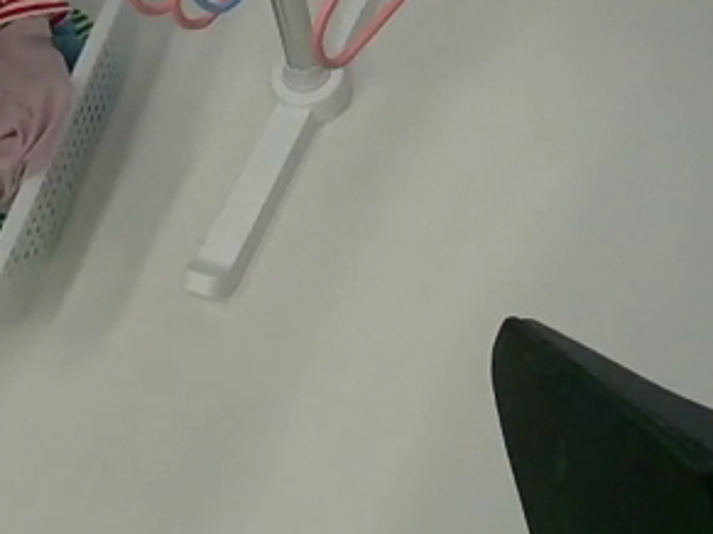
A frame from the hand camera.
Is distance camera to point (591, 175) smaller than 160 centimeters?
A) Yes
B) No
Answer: A)
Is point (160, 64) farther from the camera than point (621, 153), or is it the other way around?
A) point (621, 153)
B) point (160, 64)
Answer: B)
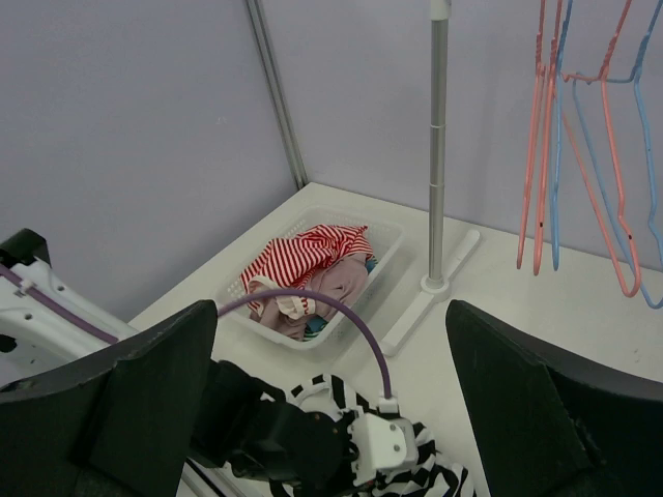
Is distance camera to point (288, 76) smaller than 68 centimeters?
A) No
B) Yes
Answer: A)
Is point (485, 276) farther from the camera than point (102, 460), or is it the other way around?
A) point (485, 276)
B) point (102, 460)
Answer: A)
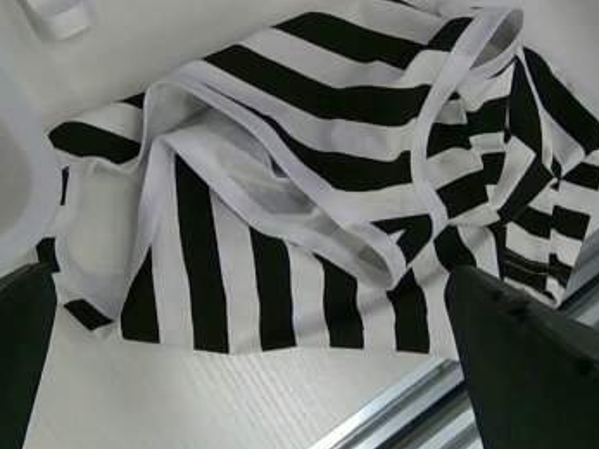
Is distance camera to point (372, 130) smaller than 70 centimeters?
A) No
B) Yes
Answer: B)
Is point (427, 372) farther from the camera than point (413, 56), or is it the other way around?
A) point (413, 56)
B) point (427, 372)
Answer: B)
